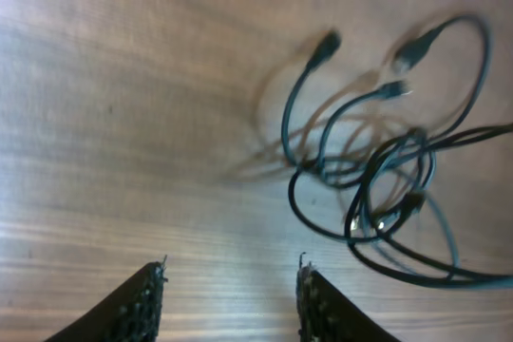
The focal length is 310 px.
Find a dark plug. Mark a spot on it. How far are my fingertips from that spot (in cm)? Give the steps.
Where the fingertips would meet: pixel (231, 280), depth ≈ 9.5 cm
Dark plug: pixel (330, 44), depth ≈ 27.0 cm
Ahead = object depth - fingertip depth = 27.0 - 9.5 = 17.5 cm
Right of the fingertips ≈ 8.5 cm
Down from the fingertips ≈ -14.6 cm
Straight-line distance = sqrt(ahead^2 + right^2 + down^2) = sqrt(17.5^2 + 8.5^2 + (-14.6)^2) = 24.3 cm
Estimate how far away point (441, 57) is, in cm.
32.0
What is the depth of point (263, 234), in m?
0.317
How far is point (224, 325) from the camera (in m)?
0.343
